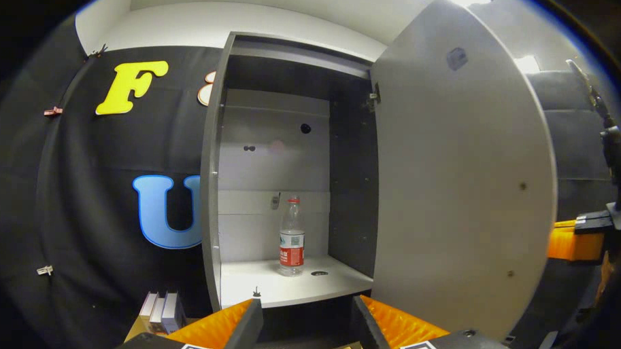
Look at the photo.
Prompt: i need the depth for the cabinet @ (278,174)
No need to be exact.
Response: Looks like 27 inches.

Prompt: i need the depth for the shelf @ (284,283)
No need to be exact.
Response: Looks like 18 inches.

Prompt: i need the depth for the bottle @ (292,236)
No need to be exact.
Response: Looks like 21 inches.

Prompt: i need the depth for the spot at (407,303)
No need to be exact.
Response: Looks like 13 inches.

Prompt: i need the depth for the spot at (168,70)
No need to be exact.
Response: Looks like 28 inches.

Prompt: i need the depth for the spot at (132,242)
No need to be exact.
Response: Looks like 22 inches.

